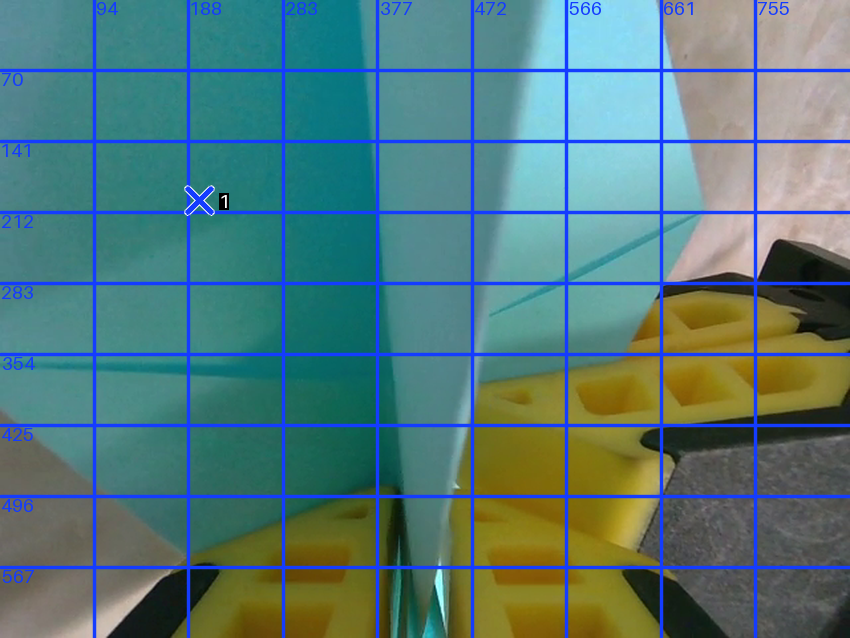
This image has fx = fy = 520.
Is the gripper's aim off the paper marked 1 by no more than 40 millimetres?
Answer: no
